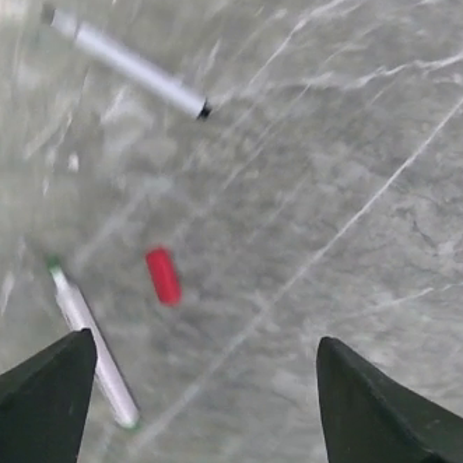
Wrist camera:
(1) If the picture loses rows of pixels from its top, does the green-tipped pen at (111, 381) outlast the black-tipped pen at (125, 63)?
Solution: Yes
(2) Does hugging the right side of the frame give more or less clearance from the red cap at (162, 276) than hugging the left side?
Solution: More
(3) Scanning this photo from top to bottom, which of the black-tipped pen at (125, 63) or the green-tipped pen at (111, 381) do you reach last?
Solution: The green-tipped pen
